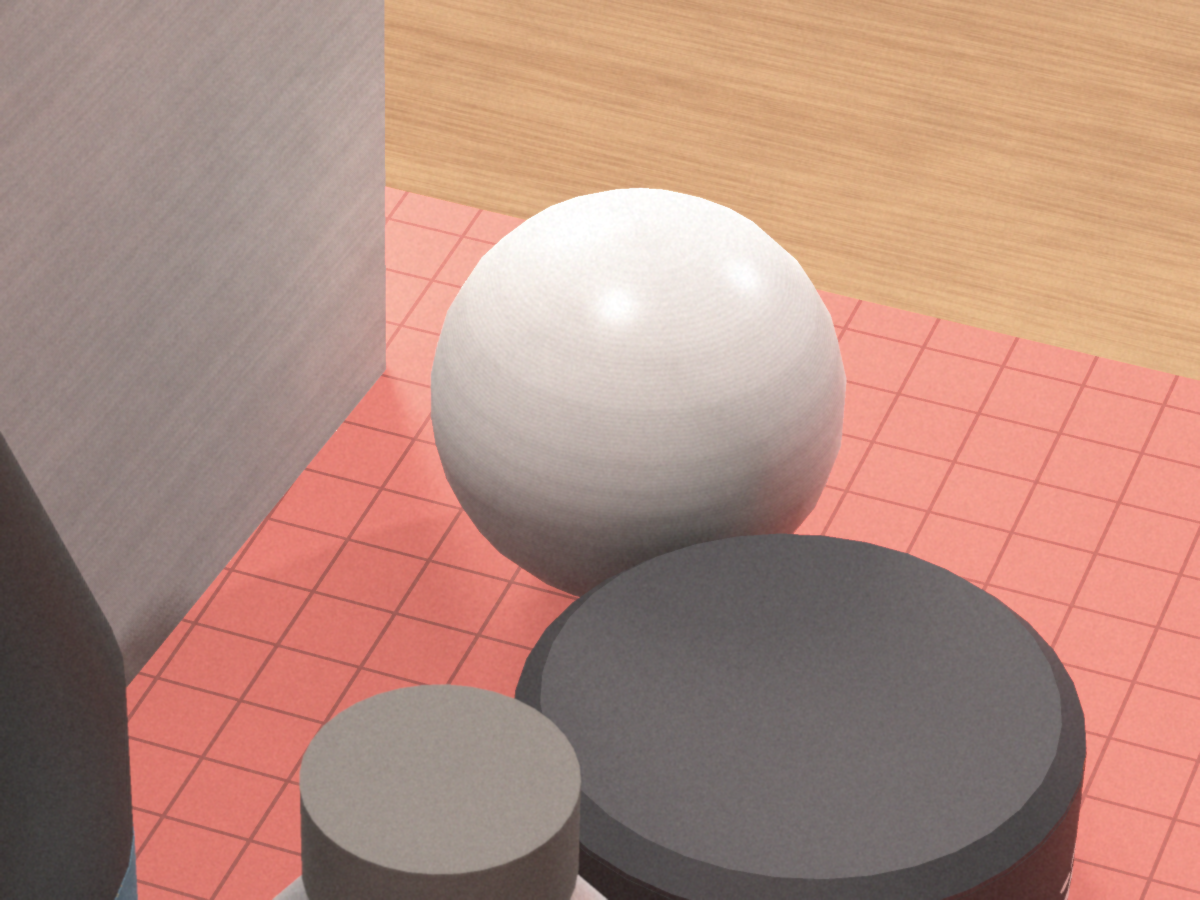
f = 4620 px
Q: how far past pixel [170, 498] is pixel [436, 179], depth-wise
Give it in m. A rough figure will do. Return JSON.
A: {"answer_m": 1.48}
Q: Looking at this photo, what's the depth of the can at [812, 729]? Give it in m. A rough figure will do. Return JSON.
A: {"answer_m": 0.68}
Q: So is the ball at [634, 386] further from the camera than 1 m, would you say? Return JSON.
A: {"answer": false}
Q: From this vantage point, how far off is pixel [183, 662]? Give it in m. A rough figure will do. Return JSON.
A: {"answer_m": 0.74}
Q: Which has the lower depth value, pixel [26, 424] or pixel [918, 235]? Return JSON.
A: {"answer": "pixel [26, 424]"}
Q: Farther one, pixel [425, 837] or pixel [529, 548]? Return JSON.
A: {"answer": "pixel [529, 548]"}
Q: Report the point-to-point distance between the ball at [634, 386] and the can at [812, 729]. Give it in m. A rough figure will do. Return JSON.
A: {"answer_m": 0.06}
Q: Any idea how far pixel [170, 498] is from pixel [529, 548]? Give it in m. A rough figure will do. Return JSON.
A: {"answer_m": 0.06}
